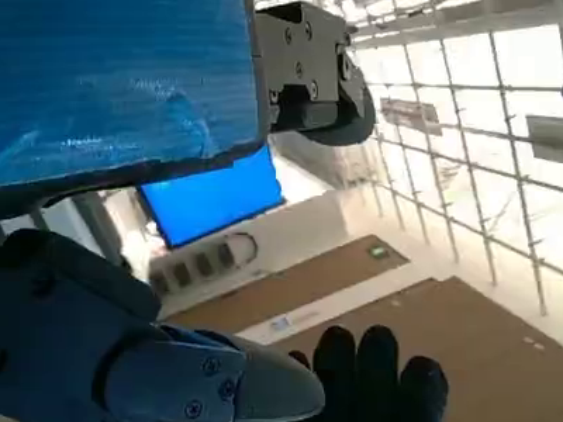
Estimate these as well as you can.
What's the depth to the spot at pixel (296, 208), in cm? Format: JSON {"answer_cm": 482.2}
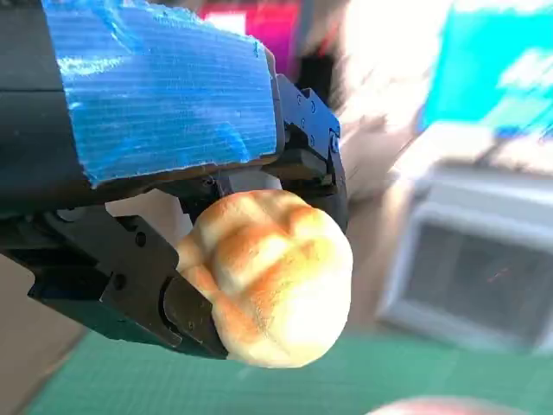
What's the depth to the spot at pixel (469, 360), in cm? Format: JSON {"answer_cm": 39.0}
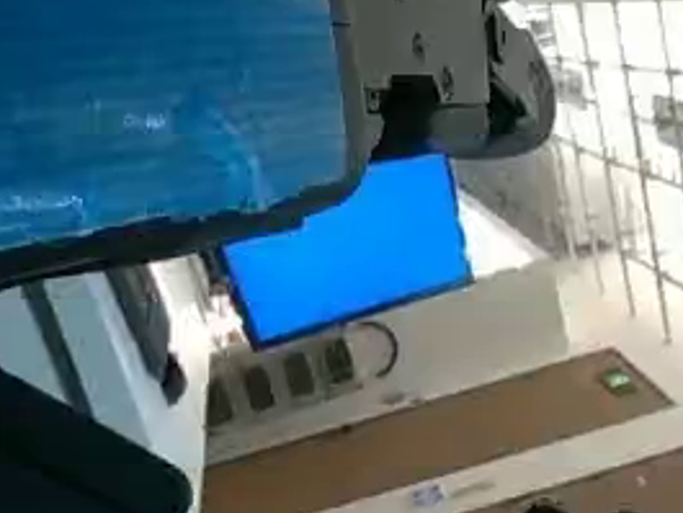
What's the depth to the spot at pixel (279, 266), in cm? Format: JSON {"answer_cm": 140.9}
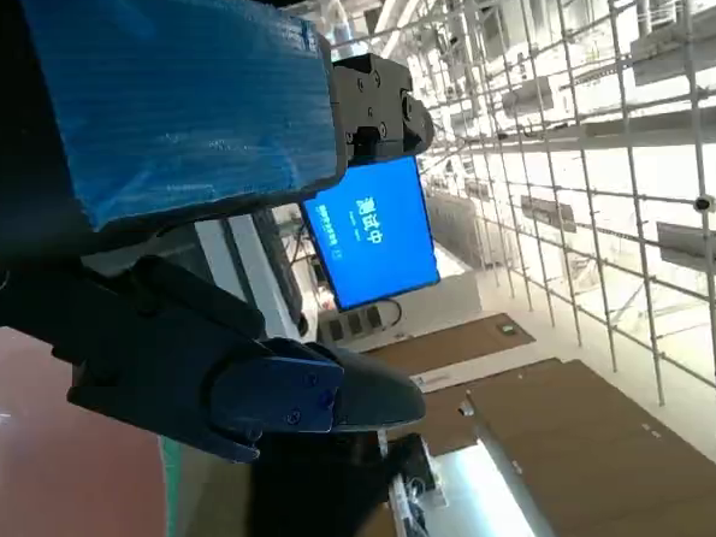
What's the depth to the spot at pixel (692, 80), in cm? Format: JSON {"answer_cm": 235.6}
